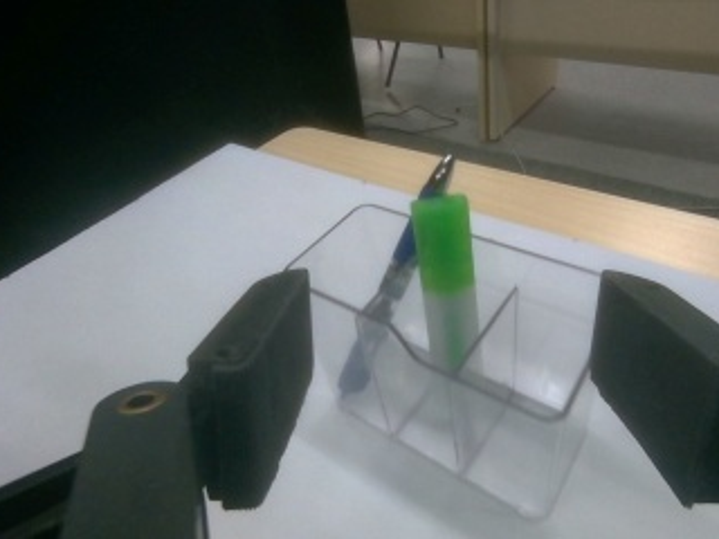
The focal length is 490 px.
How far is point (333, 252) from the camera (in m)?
0.234
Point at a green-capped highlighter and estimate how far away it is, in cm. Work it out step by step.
Location: (439, 214)
Endpoints: (422, 285), (474, 280)
Size in the image = √((474 − 422)² + (285 − 280)²) = 52 px
Real size ≈ 2.3 cm
Distance = focal length × real size / size in the image = 490 × 2.3 / 52 = 21.7 cm
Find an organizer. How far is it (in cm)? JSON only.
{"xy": [490, 416], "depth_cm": 18.1}
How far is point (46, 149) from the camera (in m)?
0.872
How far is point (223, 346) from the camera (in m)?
0.071
